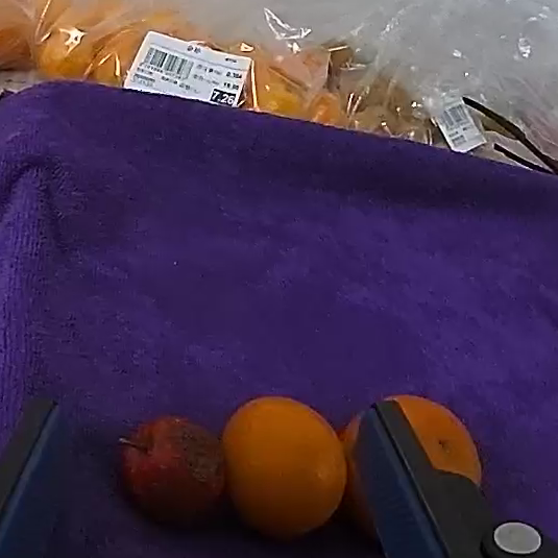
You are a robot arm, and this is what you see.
Supposing the image were spun a quarter turn four times, would the small red fruit seen at x=170, y=461 lie to the right or left of the orange seen at x=286, y=465?
(A) left
(B) right
-> (A)
After mirroring the image horizontally, which of the two has the smaller x coordinate, the orange seen at x=286, y=465 or the small red fruit seen at x=170, y=461?
(A) the orange
(B) the small red fruit
-> (A)
